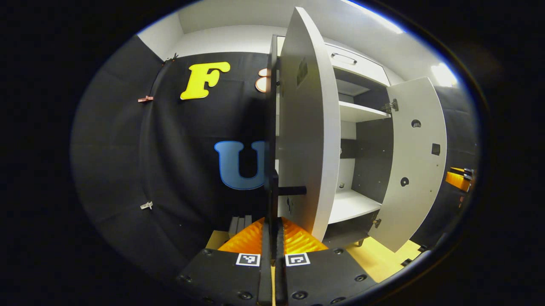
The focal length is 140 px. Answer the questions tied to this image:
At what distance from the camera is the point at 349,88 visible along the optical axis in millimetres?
526

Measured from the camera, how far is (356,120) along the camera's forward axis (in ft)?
1.913

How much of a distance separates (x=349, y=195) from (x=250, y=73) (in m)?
0.954

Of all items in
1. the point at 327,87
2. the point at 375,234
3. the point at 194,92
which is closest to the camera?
the point at 327,87

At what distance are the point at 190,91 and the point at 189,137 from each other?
0.307 meters

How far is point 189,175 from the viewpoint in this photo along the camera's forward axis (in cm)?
64.9

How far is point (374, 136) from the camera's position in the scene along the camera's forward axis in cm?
50.3

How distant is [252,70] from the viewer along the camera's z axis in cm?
68.1

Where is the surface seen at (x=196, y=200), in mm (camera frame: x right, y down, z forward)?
(-461, 301, 675)

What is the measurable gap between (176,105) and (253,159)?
0.582 meters

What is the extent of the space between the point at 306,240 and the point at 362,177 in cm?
66.5

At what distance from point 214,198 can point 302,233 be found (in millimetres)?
746

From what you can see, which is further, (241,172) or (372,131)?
(241,172)

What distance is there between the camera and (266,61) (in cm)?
69.2

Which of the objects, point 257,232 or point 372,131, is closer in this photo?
point 257,232

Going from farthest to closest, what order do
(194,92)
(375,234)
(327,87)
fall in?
(194,92)
(375,234)
(327,87)

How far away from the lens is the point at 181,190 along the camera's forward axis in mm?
639

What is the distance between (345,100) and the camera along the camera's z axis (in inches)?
24.87

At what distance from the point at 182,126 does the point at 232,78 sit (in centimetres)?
42.1

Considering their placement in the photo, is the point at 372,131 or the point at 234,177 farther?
the point at 234,177

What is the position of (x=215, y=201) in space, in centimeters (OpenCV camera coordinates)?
(-34.9, 30.2, 71.2)

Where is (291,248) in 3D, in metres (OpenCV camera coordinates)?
(0.011, 0.074, 0.075)

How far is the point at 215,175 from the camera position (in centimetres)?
70.2
